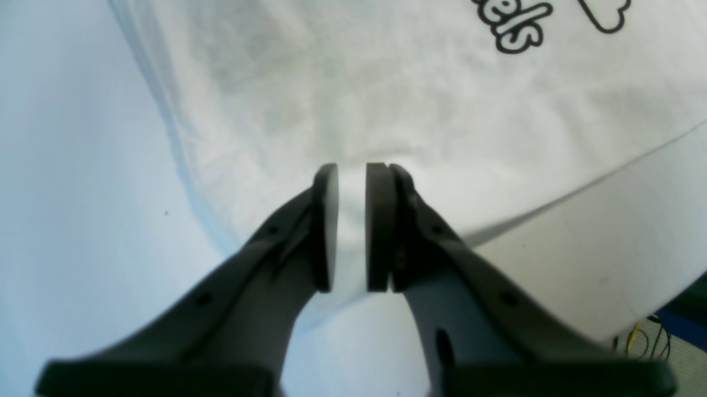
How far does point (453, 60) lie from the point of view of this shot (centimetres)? 19
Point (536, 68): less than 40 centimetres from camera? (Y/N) Y.
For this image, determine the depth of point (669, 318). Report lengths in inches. 13
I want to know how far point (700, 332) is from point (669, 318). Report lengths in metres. 0.03
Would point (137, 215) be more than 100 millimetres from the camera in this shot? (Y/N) Y.
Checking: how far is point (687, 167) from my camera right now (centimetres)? 16
